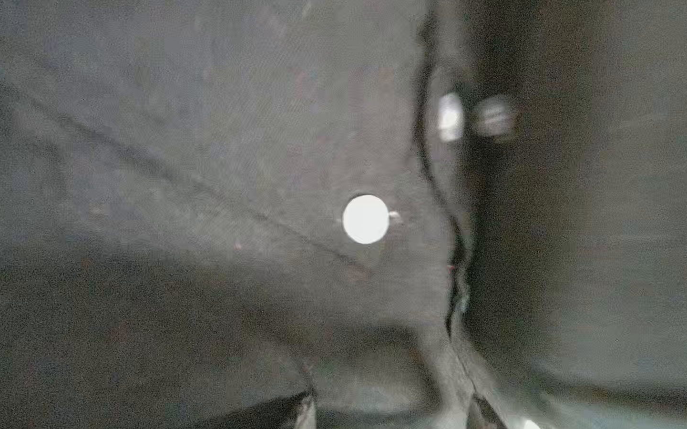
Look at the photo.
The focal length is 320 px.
Prompt: Checking: how far is pixel (328, 394) from my camera right now (cm)? Leave out the unit.
Response: 9.8

Prompt: Could you estimate how far pixel (212, 26) is from the camera (cm)? Leave out the unit.
Response: 7.7

Prompt: Estimate the real-world distance between pixel (208, 261) and pixel (19, 368). [cm] Leave out the unit.
Response: 4.0

Prompt: depth from camera for pixel (19, 368)
[cm] Leave out the unit.
Response: 7.1

Prompt: How far back from the lens is pixel (250, 157) (cm)? Leave out the unit.
Response: 8.2

Prompt: Could you tell me how far apart pixel (212, 26) and pixel (328, 394) really are (cm)? Leave out the unit.
Response: 9.9

